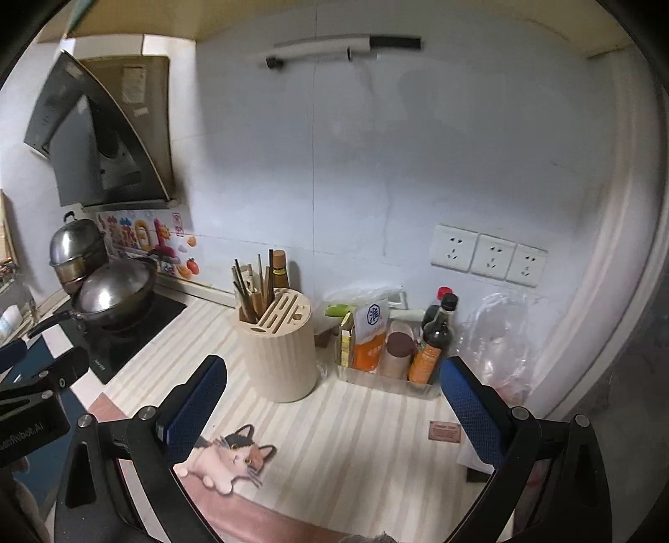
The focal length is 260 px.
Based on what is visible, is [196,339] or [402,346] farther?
[196,339]

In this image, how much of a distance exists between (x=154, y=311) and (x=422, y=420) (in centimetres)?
87.4

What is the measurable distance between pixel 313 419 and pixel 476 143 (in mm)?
632

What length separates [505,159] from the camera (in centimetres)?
36.5

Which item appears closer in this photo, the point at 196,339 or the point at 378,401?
the point at 378,401

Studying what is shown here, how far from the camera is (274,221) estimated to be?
597mm

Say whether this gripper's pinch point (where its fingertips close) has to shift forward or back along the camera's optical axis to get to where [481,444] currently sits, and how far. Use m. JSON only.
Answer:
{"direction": "back", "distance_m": 0.059}

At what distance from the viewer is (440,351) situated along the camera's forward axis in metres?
0.458

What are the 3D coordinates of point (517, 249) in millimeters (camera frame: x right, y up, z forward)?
(385, 74, 437)

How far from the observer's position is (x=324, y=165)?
1.610 ft

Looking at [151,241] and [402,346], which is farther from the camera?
[151,241]

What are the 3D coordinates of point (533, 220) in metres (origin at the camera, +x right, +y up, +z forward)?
(0.409, 0.132, 0.397)

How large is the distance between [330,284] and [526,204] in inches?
19.33

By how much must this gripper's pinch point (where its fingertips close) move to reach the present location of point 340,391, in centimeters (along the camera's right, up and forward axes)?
(1.4, -20.4, 41.8)

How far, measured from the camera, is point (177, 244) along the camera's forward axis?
2.474ft

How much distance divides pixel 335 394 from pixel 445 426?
25.8cm

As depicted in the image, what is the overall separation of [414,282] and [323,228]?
23.9 centimetres

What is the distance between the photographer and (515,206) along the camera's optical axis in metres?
0.401

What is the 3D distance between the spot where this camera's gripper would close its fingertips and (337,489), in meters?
0.395

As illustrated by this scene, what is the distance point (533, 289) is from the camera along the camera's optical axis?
0.464m

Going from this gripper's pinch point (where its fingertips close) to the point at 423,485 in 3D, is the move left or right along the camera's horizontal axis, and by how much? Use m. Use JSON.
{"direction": "right", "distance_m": 0.165}

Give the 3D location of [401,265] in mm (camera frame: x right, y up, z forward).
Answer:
(150, 42, 554)

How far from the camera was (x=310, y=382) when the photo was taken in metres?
0.520

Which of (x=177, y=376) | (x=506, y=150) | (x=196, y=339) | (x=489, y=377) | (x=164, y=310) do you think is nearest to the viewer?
(x=506, y=150)

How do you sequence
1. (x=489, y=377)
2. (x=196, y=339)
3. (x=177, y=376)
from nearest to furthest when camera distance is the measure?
1. (x=489, y=377)
2. (x=177, y=376)
3. (x=196, y=339)

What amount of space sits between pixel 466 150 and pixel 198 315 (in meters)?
0.847

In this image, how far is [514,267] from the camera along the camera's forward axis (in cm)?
45.8
